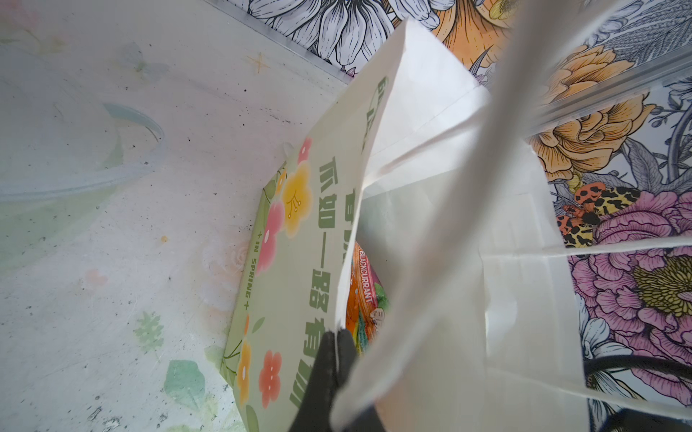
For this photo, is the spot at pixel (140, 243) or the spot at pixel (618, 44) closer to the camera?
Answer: the spot at pixel (140, 243)
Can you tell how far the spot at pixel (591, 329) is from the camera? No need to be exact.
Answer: approximately 50cm
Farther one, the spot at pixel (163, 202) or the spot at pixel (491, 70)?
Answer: the spot at pixel (491, 70)
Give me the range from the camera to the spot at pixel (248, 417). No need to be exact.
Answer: approximately 16cm
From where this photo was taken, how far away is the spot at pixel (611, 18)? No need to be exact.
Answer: approximately 40cm
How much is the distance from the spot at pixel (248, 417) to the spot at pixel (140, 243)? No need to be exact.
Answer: approximately 19cm
